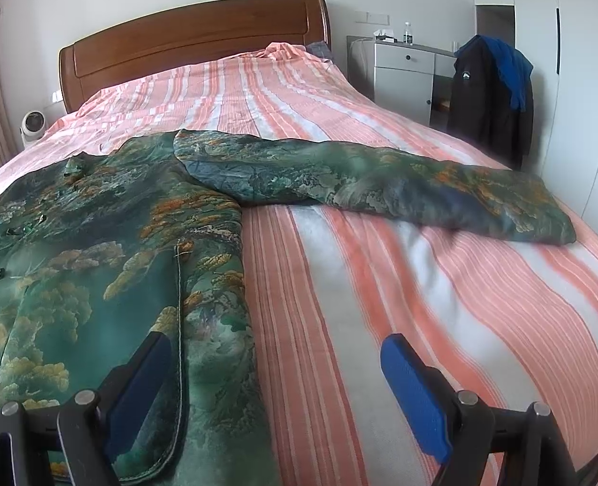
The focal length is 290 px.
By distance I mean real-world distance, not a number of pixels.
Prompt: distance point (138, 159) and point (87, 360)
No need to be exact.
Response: 0.39 metres.

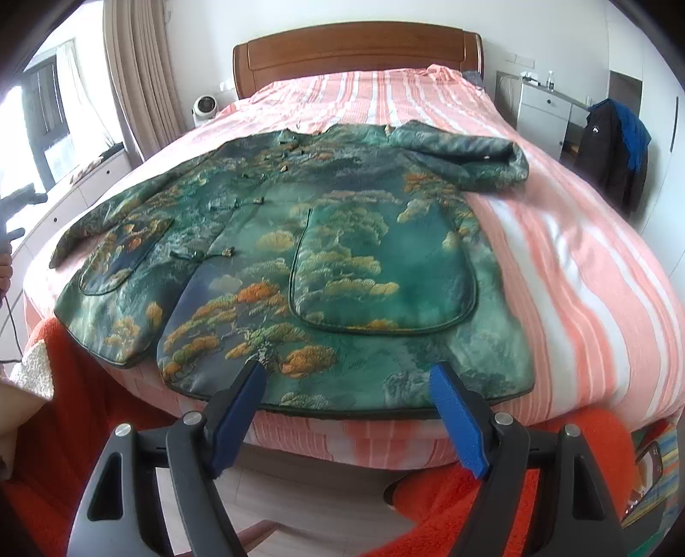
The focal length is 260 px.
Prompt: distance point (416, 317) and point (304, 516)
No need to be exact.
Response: 0.67 metres.

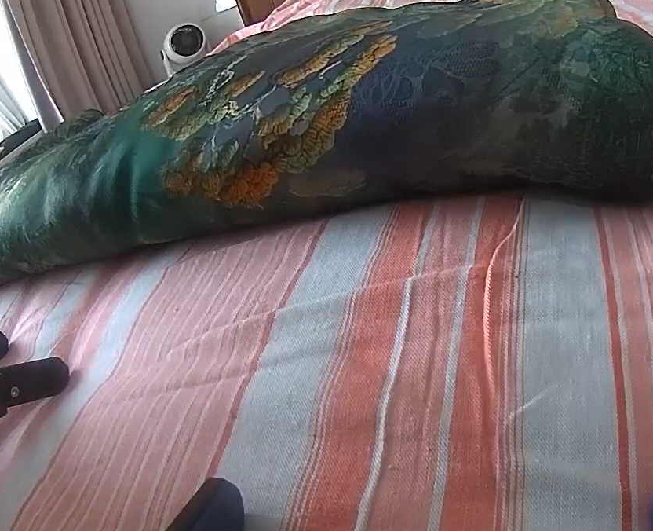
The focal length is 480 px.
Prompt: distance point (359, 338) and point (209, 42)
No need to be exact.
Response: 2.65 metres.

